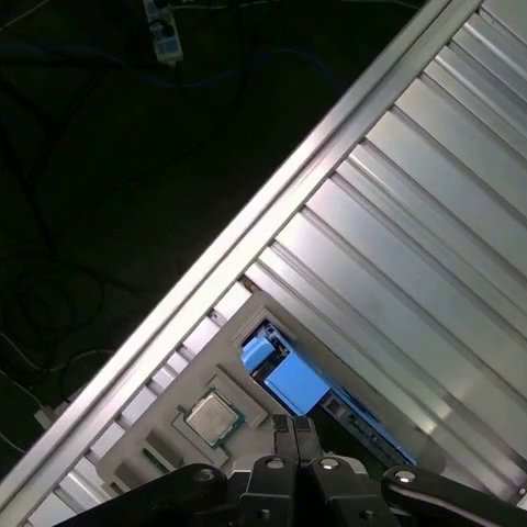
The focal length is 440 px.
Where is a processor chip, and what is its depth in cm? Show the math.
Position in the image: (212, 417)
Edge pixels: (197, 402), (229, 434)
Size in the image = sqrt((229 - 197)^2 + (434 - 402)^2) = 45 px
Actual size ≈ 3.6 cm
Depth = focal length * actual size / size in the image = 440 * 3.6 / 45 = 35.2 cm
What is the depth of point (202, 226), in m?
1.202
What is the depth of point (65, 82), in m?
1.211
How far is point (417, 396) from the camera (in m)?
0.370
